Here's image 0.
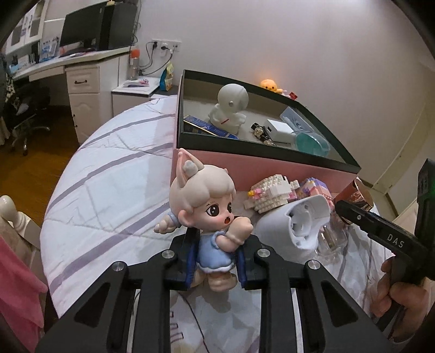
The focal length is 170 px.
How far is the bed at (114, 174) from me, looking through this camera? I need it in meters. 0.139 m.
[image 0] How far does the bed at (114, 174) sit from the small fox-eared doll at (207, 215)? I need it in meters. 0.109 m.
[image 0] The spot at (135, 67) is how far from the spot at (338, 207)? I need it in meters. 1.443 m.
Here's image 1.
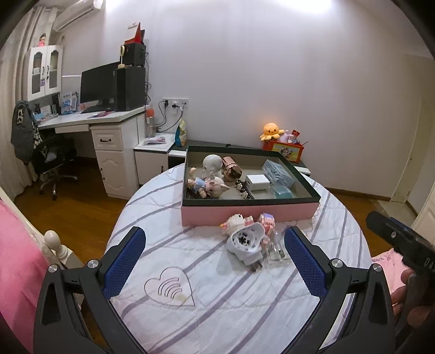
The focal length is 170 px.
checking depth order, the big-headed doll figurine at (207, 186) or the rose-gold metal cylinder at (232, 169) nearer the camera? The big-headed doll figurine.
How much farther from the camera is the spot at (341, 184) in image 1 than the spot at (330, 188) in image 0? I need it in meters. 1.466 m.
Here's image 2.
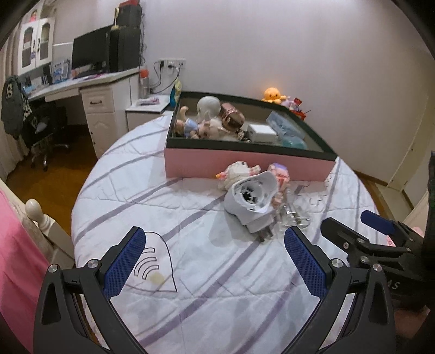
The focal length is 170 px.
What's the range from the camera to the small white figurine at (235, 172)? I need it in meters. 0.190 m.
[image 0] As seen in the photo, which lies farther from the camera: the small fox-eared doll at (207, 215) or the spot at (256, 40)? The spot at (256, 40).
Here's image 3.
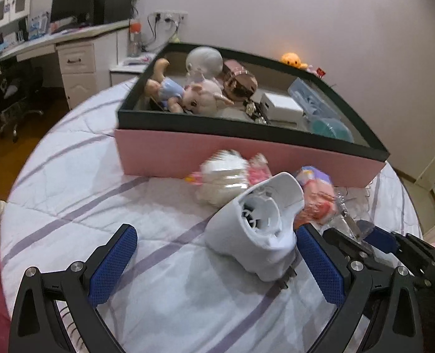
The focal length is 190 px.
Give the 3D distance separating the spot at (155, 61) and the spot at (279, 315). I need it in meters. 0.272 m.
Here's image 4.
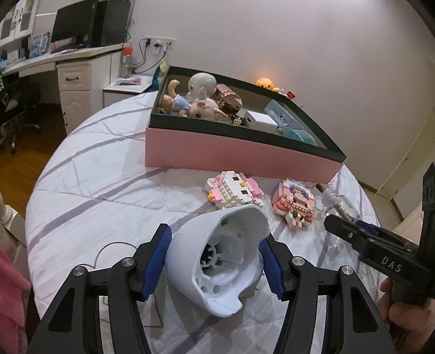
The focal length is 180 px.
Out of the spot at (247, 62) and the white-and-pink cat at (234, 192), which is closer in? The white-and-pink cat at (234, 192).
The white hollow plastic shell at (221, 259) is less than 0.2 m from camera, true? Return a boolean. True
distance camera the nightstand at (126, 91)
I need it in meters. 0.942 m.
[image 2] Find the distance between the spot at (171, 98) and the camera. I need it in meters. 1.195 m.
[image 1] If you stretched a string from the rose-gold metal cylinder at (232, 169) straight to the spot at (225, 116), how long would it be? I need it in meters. 1.164 m.
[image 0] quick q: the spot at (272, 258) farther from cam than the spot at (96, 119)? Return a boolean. False
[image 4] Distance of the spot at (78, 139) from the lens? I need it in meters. 0.163 m.
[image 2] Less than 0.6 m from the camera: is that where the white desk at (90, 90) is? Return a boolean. False
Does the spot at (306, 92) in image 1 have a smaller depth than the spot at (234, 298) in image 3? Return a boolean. False
